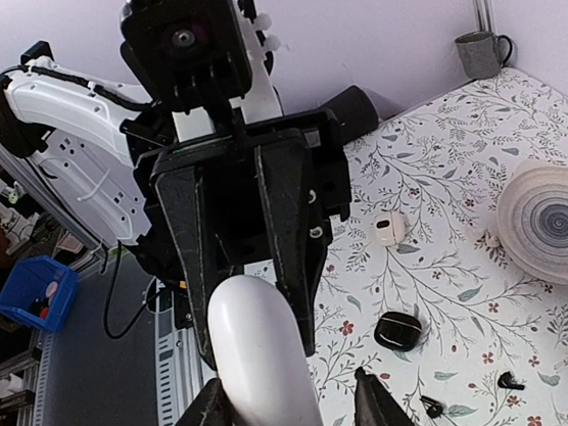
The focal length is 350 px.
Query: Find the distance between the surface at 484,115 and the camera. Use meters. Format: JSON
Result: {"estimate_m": 0.552}
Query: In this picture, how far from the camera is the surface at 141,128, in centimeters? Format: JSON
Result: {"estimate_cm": 25.7}
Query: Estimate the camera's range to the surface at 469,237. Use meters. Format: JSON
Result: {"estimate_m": 0.422}
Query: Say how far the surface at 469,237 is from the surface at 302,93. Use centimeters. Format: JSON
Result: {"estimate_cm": 41.4}
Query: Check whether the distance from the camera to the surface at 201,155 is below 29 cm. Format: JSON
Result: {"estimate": true}
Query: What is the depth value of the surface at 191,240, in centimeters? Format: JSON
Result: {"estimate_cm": 12.2}
